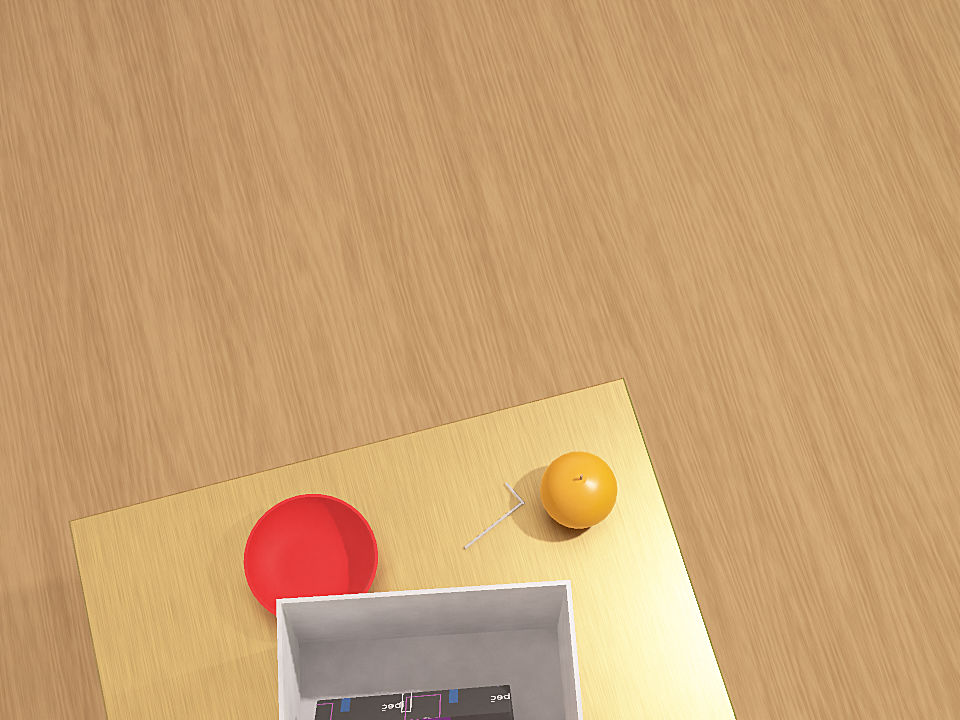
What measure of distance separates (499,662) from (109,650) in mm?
379

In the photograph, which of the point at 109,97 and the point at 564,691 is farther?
the point at 109,97

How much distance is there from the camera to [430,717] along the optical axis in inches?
58.82

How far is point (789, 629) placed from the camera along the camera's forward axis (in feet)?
8.438

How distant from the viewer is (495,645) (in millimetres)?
1627

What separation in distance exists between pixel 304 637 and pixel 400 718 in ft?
0.496

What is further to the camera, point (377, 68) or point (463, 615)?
point (377, 68)

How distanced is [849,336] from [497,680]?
1333 mm

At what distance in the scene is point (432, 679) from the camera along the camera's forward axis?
5.295 feet

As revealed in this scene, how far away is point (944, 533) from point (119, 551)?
145.9 cm

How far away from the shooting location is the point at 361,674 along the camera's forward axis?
161.5cm

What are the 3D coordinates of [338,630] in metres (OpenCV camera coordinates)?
(-0.134, 0.256, 1.582)

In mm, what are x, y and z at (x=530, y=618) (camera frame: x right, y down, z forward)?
(48, 246, 1590)

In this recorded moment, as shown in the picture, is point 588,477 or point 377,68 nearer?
point 588,477

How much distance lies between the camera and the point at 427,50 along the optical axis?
2958mm

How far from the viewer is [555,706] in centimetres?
160.5

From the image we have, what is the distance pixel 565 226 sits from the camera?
9.283 feet
